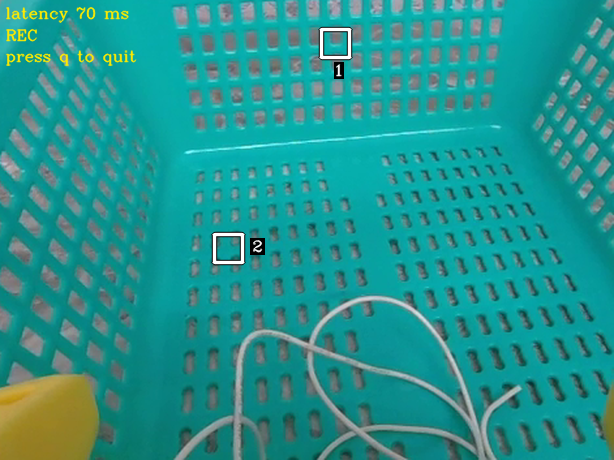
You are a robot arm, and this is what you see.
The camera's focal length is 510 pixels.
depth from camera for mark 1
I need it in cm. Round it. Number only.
25
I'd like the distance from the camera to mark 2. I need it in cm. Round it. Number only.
24
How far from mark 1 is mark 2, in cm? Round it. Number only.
11
